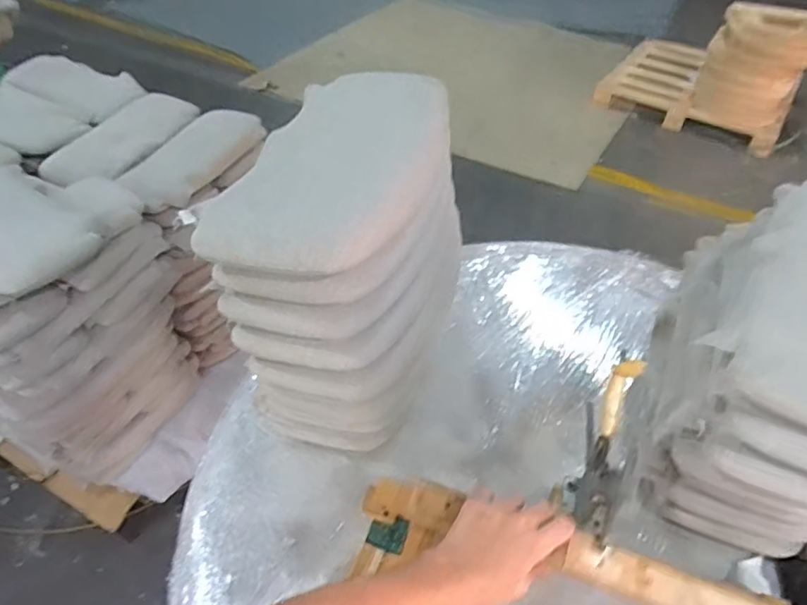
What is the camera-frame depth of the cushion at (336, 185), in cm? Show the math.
Opposite edges: (426, 75), (256, 268)
Actual size across the view: about 31.3 cm
Size in the image = sqrt((426 - 256)^2 + (268 - 75)^2) = 257 px
Focal length: about 560 px
Depth = focal length * actual size / size in the image = 560 * 31.3 / 257 = 68.2 cm
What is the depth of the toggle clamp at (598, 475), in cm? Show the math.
Opposite edges: (642, 360), (580, 528)
Actual size across the view: about 20.1 cm
Size in the image = sqrt((642 - 580)^2 + (528 - 360)^2) = 179 px
Depth = focal length * actual size / size in the image = 560 * 20.1 / 179 = 62.9 cm
